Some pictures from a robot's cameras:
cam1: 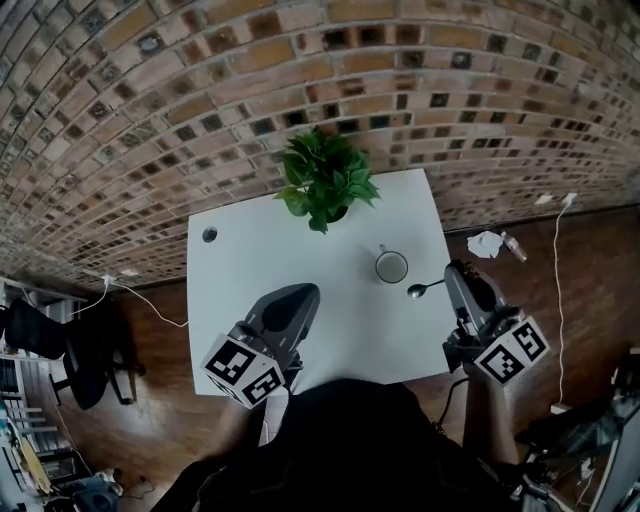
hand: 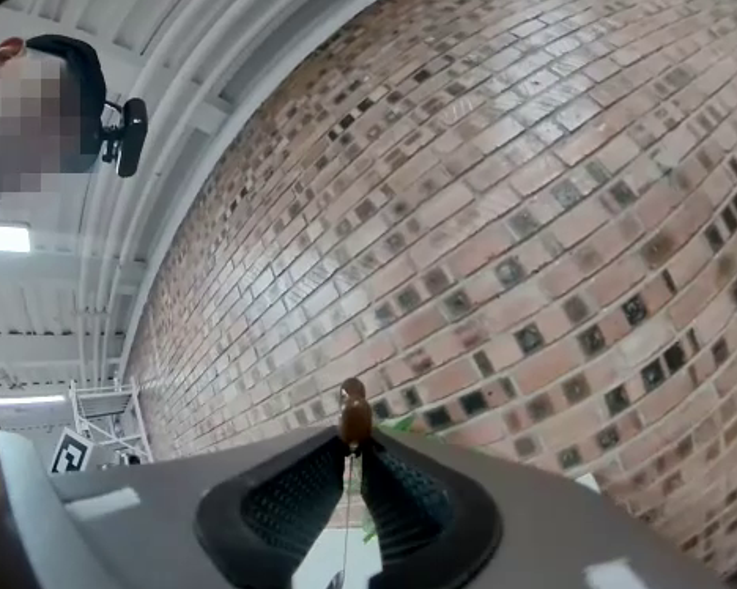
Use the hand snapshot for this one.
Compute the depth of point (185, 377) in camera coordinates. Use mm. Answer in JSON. {"estimate_mm": 988}
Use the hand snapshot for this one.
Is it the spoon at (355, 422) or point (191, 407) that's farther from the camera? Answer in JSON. {"estimate": "point (191, 407)"}
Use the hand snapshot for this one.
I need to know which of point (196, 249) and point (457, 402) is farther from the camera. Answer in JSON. {"estimate": "point (196, 249)"}
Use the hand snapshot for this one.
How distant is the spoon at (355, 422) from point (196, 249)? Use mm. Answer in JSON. {"estimate_mm": 1286}
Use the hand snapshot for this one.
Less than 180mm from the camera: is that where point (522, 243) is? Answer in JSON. {"estimate": false}
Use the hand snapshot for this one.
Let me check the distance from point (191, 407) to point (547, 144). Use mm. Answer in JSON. {"estimate_mm": 1624}
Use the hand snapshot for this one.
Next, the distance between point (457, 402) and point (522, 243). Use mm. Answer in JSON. {"estimate_mm": 322}
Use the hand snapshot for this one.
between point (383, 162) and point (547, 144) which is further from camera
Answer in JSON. {"estimate": "point (383, 162)"}
